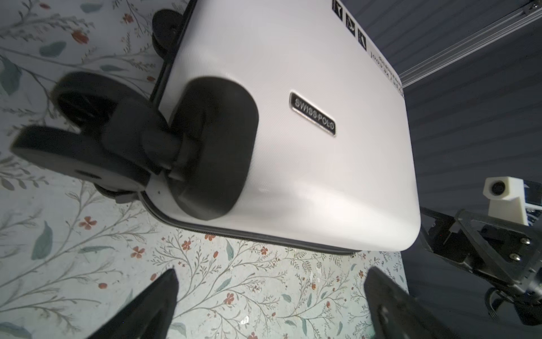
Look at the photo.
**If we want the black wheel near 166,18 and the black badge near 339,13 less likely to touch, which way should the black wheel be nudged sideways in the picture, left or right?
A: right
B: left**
B

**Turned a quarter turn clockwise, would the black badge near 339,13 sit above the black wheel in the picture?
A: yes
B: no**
B

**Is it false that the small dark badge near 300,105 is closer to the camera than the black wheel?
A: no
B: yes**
A

